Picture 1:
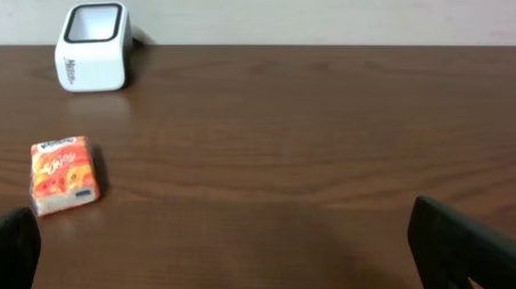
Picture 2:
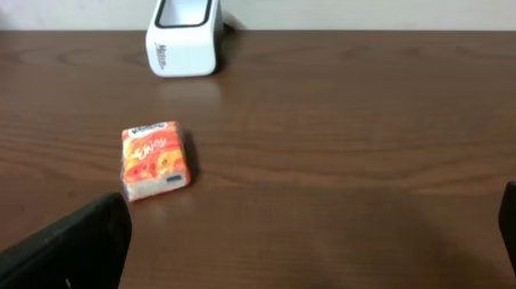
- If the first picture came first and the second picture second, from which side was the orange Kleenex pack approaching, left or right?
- left
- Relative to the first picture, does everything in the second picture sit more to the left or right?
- right
